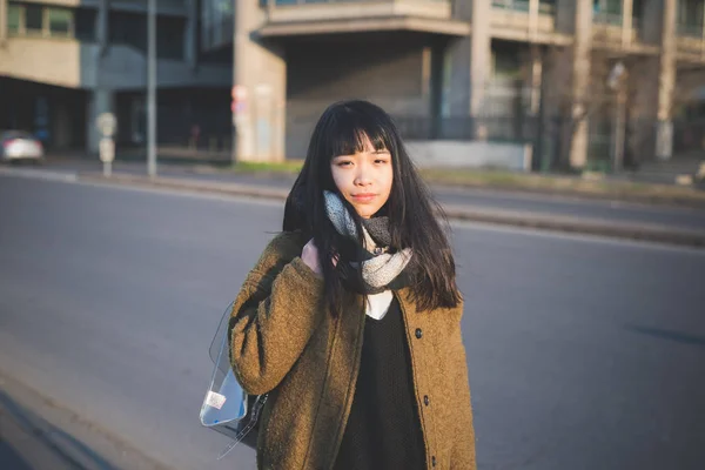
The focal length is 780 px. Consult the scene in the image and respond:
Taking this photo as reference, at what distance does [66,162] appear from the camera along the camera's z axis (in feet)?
129

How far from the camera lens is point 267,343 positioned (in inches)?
77.9

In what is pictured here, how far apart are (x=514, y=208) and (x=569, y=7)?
22.4 meters

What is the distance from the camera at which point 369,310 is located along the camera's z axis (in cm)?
205

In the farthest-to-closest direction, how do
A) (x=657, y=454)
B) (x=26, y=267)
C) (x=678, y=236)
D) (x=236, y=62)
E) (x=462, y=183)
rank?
(x=236, y=62)
(x=462, y=183)
(x=678, y=236)
(x=26, y=267)
(x=657, y=454)

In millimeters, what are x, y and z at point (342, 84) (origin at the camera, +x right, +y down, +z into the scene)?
(-512, -7738, 39938)

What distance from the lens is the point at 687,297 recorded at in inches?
339

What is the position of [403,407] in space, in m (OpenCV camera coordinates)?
(0.13, 0.45, 2.05)

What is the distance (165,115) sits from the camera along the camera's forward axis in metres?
58.5

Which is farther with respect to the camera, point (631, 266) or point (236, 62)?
point (236, 62)

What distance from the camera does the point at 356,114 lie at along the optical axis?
206 cm

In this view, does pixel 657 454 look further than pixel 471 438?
Yes

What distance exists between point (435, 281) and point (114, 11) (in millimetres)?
58219

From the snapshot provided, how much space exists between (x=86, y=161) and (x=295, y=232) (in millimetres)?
41377

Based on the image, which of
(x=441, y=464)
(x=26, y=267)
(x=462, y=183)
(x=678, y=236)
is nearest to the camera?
(x=441, y=464)

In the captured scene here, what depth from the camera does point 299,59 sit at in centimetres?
4088

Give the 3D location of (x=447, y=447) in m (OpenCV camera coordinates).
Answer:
(0.26, 0.57, 2.11)

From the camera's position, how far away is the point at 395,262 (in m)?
1.96

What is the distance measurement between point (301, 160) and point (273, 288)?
3760cm

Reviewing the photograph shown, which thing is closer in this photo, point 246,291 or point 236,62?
point 246,291

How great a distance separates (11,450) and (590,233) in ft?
36.8

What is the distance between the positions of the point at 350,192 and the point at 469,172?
2872 centimetres

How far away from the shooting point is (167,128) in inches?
2297
